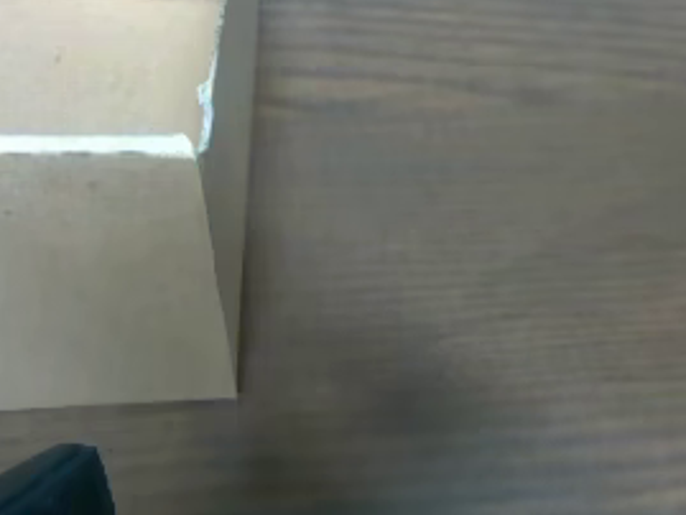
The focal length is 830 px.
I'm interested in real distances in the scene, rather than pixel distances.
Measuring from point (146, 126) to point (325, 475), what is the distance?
14.5 cm

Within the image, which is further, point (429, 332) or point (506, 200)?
point (506, 200)

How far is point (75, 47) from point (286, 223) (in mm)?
118

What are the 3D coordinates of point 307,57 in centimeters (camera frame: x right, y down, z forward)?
(-1.3, -7.9, 33.1)

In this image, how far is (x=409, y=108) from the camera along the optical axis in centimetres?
31.5

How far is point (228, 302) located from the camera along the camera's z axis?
21.7cm

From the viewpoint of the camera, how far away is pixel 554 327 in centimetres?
25.6

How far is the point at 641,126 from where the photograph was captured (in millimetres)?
313

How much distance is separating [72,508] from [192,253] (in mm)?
93

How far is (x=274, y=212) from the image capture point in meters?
0.282

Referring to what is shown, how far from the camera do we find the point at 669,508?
0.220 meters

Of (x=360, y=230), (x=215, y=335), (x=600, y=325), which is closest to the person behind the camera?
(x=215, y=335)

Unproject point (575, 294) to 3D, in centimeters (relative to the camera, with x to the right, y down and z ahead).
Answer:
(7.6, 1.2, 26.3)

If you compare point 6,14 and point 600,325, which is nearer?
point 600,325

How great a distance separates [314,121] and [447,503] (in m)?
0.149

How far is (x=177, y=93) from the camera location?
1.035 ft

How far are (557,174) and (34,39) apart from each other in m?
0.203

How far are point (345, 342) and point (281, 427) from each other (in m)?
0.031

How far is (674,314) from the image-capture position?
259 mm

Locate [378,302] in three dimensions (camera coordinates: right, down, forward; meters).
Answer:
(0.012, 0.014, 0.261)

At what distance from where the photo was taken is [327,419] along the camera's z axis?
237mm

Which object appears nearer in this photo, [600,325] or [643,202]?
[600,325]

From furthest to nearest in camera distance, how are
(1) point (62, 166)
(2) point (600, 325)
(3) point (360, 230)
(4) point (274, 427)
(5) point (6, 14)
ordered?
(5) point (6, 14)
(3) point (360, 230)
(2) point (600, 325)
(4) point (274, 427)
(1) point (62, 166)
